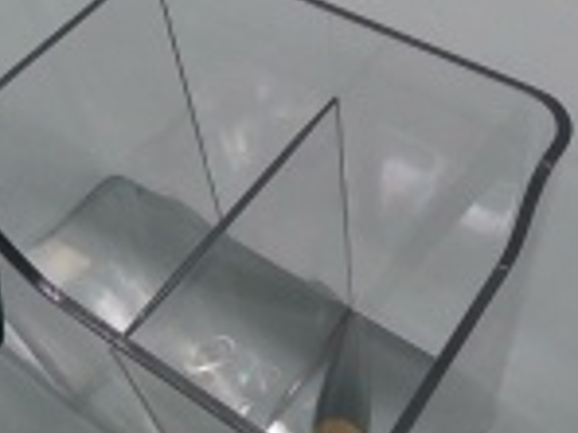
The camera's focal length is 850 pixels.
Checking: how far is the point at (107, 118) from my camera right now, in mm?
roughly 174 millimeters
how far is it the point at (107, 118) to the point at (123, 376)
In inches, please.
roughly 2.3 inches
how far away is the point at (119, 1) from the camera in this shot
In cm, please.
roughly 15.5 centimeters
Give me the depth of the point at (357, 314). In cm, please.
roughly 21.5 centimeters
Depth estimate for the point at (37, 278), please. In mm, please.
roughly 127 millimeters
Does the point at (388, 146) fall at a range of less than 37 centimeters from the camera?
yes
